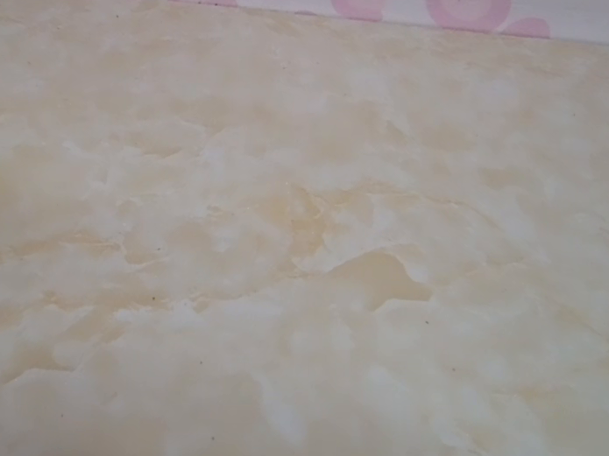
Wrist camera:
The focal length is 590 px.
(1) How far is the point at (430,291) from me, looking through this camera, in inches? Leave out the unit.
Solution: 10.7
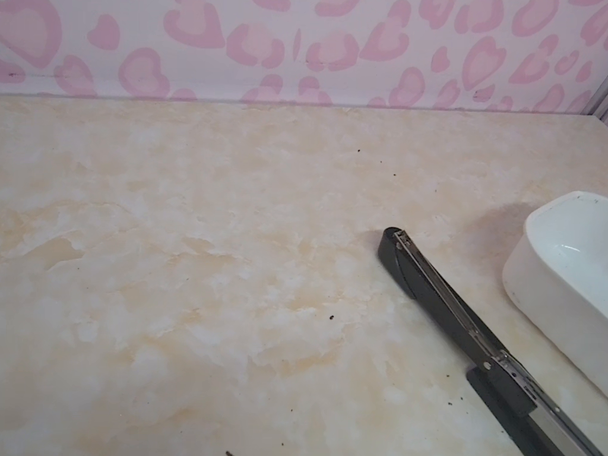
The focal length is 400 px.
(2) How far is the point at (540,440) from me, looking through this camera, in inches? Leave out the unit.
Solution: 10.9
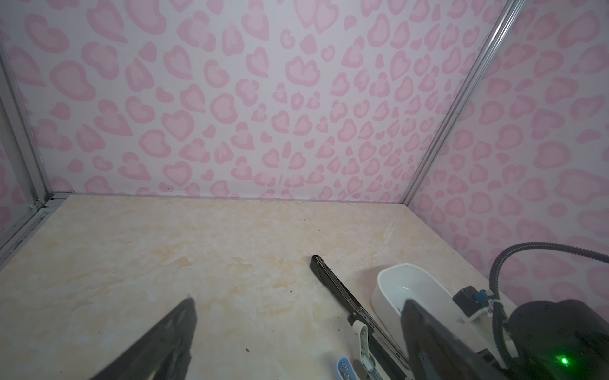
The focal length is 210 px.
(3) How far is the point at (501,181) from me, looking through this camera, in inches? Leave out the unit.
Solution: 26.5
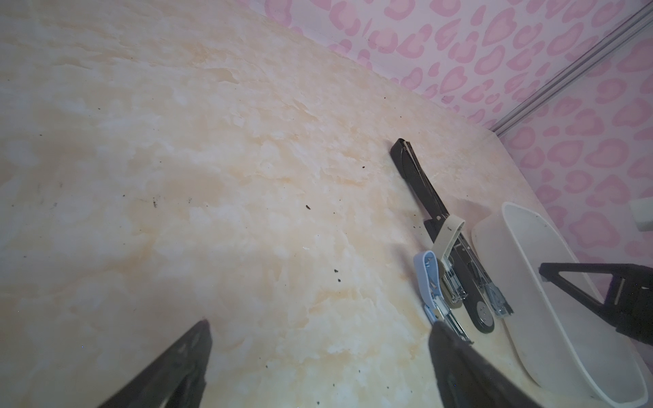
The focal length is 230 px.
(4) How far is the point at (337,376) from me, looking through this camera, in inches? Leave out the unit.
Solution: 7.6
